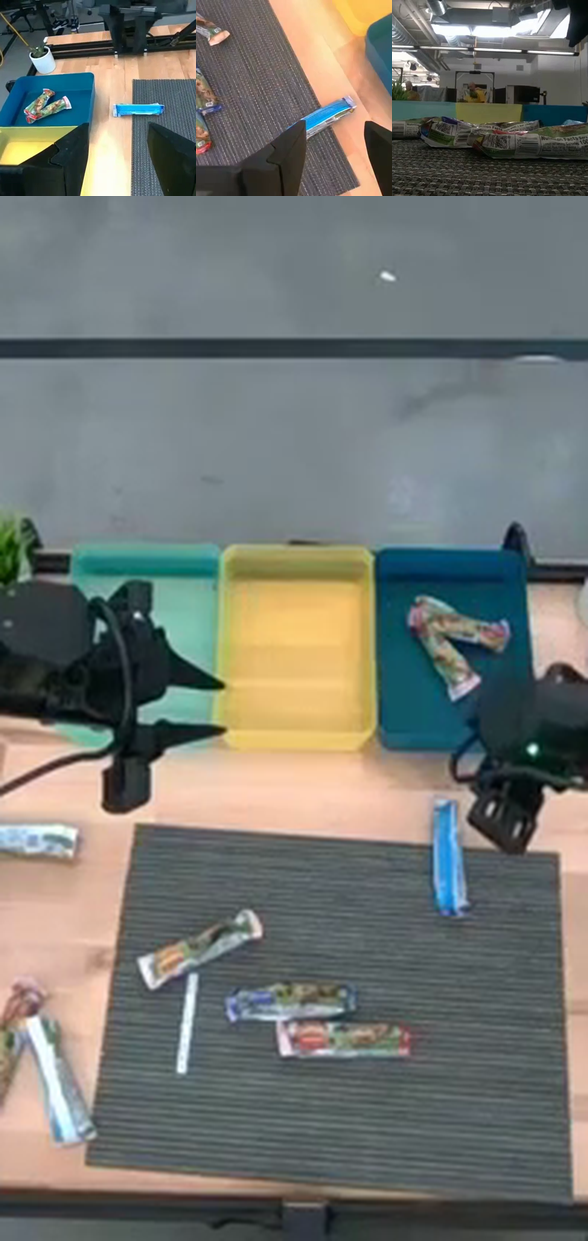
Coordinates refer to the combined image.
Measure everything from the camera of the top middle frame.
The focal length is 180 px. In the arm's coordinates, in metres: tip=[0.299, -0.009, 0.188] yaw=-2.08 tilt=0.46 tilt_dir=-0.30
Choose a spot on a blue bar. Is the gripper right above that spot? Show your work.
Blue bar: pixel (323, 117)
Going straight down, the gripper lands at: (336, 119)
Gap right in the image ≈ -0.021 m
Gap up in the image ≈ 0.002 m
Image right, in the arm's axes = (cos(yaw), sin(yaw)) = (cos(-2.08), sin(-2.08)) = (-0.487, -0.873)
Image up, in the arm's axes = (-sin(yaw), cos(yaw)) = (0.873, -0.487)
Move = gap right × image right + gap up × image up = -0.021 × (-0.487, -0.873) + 0.002 × (0.873, -0.487) = (0.012, 0.017) m
New position = tip + move = (0.299, -0.009) + (0.012, 0.017) = (0.311, 0.008) m
Length of the move = √(0.012² + 0.017²) = 0.021 m
Lined up (within 0.02 m)? 0.021 ≥ 0.02, so no
